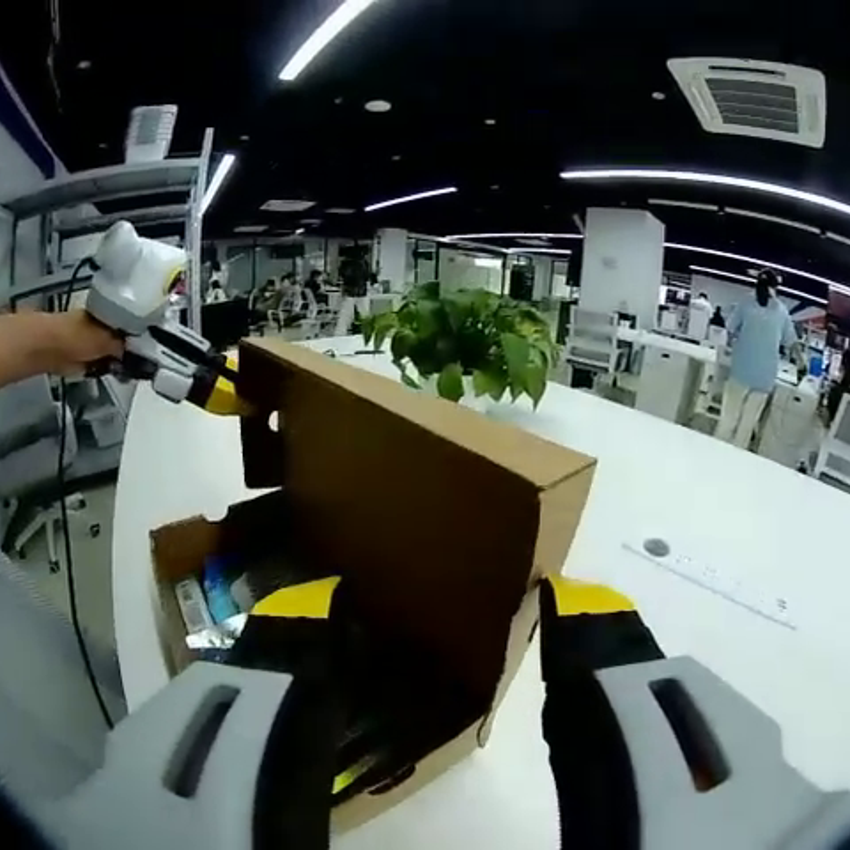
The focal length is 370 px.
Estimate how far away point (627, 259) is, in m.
4.78
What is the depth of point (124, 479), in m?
0.47
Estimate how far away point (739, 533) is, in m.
0.43
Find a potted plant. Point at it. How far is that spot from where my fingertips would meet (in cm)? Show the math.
Where the fingertips would meet: at (472, 570), depth ≈ 12.8 cm
Potted plant: at (484, 337), depth ≈ 63.4 cm
Ahead = object depth - fingertip depth = 63.4 - 12.8 = 50.6 cm
Right of the fingertips ≈ 6.4 cm
Down from the fingertips ≈ -19.6 cm
Distance = √(ahead² + right² + down²) = √(50.6² + 6.4² + (-19.6)²) = 54.6 cm
